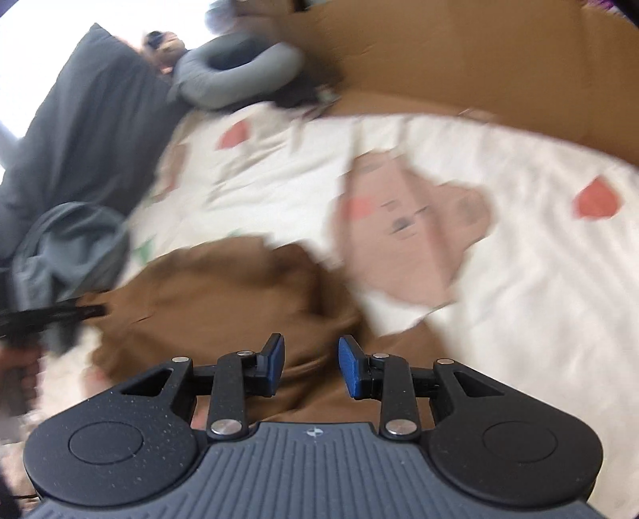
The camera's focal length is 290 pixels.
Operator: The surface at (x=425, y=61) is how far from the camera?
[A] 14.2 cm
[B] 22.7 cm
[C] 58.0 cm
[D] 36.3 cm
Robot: D
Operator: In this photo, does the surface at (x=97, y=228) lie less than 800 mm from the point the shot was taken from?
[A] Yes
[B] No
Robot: A
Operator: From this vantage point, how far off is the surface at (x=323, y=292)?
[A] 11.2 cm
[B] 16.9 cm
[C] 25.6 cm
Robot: C
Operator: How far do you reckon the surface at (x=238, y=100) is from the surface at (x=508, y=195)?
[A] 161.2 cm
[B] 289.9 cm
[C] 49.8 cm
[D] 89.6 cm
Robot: C
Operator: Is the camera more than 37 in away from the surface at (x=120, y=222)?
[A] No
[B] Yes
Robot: A
